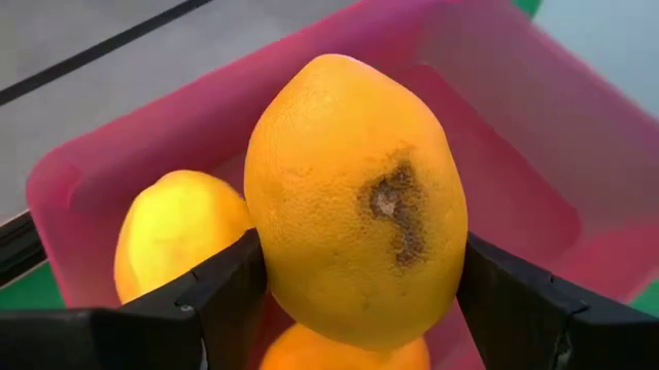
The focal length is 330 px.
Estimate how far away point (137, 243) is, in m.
0.13
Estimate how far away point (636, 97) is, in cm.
23.6
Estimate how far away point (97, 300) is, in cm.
13.4
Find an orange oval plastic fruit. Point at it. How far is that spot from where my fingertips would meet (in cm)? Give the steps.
Where the fingertips would meet: at (363, 245), depth ≈ 11.0 cm
Orange oval plastic fruit: at (355, 194), depth ≈ 8.1 cm
Forward = object depth − fingertip depth = 8.1 − 11.0 = -2.9 cm
Right of the fingertips ≈ -0.4 cm
Down from the fingertips ≈ -1.7 cm
Straight-line distance = √(forward² + right² + down²) = √((-2.9)² + (-0.4)² + (-1.7)²) = 3.4 cm
